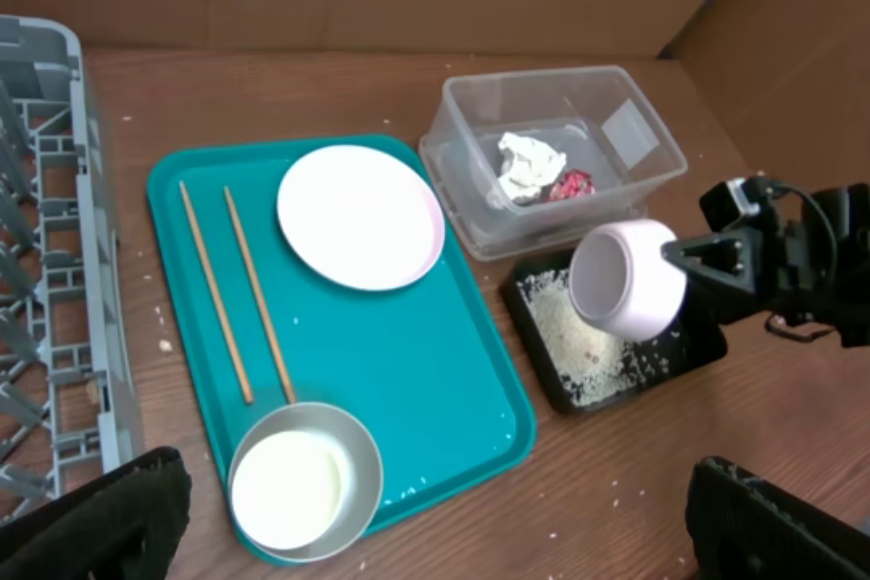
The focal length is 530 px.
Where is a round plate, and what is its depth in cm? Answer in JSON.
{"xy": [358, 203], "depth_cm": 59.2}
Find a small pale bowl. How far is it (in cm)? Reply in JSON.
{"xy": [318, 418], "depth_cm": 44.6}
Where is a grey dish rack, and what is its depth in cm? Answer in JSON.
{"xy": [10, 115], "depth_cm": 45.3}
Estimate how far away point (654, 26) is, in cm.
90.1
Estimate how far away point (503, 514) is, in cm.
50.6
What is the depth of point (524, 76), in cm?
64.7
